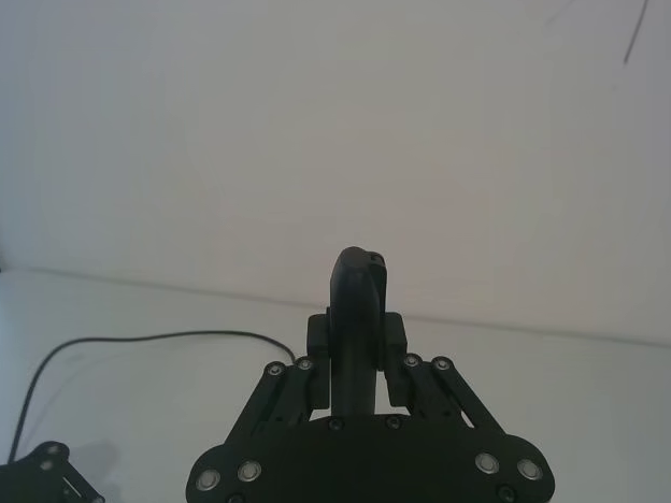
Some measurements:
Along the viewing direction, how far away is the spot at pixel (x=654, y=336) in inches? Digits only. 19.8
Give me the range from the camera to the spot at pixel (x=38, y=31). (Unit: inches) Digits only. 23.3
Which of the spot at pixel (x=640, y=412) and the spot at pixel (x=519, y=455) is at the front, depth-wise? spot at pixel (x=519, y=455)
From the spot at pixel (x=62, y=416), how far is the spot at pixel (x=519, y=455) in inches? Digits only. 17.9
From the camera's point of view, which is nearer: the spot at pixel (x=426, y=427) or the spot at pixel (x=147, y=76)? spot at pixel (x=426, y=427)
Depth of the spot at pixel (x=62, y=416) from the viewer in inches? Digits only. 16.3
